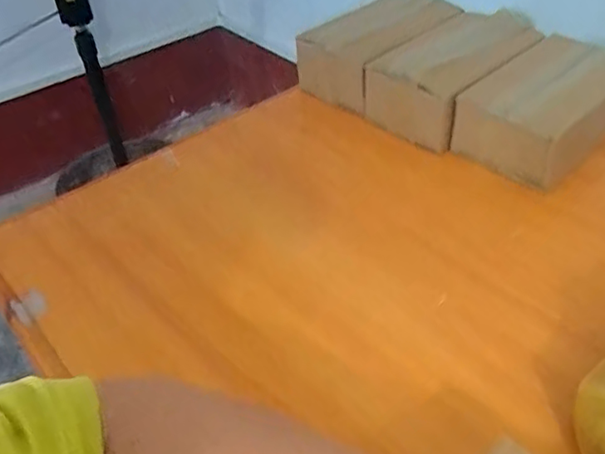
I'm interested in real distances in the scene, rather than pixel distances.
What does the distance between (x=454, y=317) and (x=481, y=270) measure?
5.7 cm

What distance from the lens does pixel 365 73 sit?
661 millimetres

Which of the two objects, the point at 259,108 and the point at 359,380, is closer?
the point at 359,380

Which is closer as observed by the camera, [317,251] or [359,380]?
[359,380]

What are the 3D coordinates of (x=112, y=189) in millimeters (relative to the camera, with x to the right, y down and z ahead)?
(-210, -42, 657)

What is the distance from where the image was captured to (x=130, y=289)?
0.668 metres

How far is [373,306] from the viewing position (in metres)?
0.476

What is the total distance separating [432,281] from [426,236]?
53mm

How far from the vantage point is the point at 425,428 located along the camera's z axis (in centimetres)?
40.8

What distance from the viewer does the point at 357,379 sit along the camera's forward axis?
0.436 meters

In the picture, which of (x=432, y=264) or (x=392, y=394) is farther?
(x=432, y=264)

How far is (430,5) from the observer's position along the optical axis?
0.775 m

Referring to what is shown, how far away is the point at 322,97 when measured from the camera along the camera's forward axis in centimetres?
73.9

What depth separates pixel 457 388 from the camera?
426 millimetres

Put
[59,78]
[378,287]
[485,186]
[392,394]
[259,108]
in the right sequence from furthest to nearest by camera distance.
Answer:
[59,78] > [259,108] > [485,186] > [378,287] > [392,394]

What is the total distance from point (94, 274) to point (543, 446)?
475 millimetres

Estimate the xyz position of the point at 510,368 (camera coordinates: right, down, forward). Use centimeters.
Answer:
(15.5, 10.6, 43.4)

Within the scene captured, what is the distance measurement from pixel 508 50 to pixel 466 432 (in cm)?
47.5

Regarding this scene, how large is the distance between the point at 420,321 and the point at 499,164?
0.712 feet

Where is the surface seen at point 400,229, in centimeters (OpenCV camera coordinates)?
(8.9, 0.2, 53.1)

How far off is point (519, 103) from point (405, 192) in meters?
0.146

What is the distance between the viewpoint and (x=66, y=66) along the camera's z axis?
2453 millimetres

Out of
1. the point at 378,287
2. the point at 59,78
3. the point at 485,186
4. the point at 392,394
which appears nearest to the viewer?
the point at 392,394
